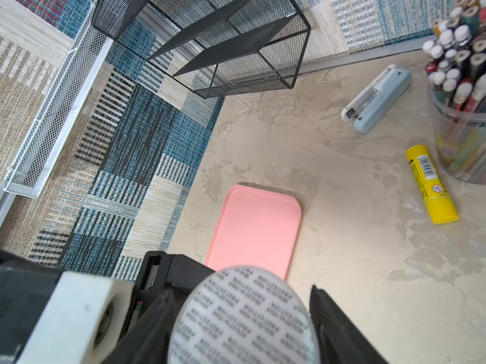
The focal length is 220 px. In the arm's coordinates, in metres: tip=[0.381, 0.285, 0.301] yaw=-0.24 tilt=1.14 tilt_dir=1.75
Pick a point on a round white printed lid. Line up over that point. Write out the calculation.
Round white printed lid: at (242, 328)
Spot straight below the gripper: (244, 305)
Error right in the image ~ 0.017 m
Error up in the image ~ -0.007 m
Image right, in the arm's axes = (cos(yaw), sin(yaw)) = (cos(-0.24), sin(-0.24)) = (0.971, -0.238)
Image up, in the arm's axes = (-sin(yaw), cos(yaw)) = (0.238, 0.971)
Move = error right * image right + error up * image up = 0.017 * (0.971, -0.238) + (-0.007) * (0.238, 0.971) = (0.015, -0.011) m
New position = tip + move = (0.381, 0.285) + (0.015, -0.011) = (0.396, 0.274) m
Distance to move = sqrt(0.015**2 + (-0.011)**2) = 0.019 m
Already lined up (within 0.02 m)? 0.019 < 0.02, so yes
